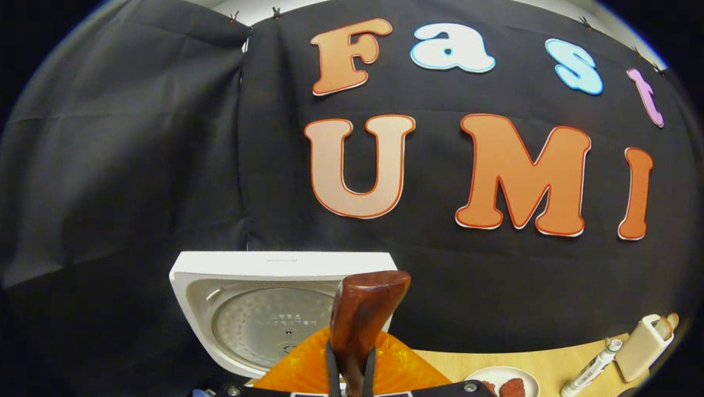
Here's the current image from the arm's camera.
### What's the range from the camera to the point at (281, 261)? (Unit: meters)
Roughly 0.207 m.

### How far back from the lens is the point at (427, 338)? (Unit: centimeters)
Around 61.3 cm.

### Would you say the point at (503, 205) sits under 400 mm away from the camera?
no

